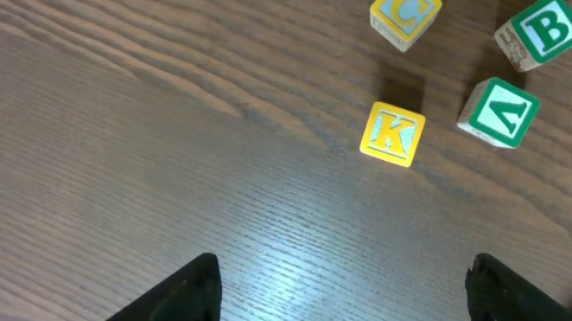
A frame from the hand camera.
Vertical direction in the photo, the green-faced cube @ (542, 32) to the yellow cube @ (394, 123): down.
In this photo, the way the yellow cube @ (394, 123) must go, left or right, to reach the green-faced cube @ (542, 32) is right.
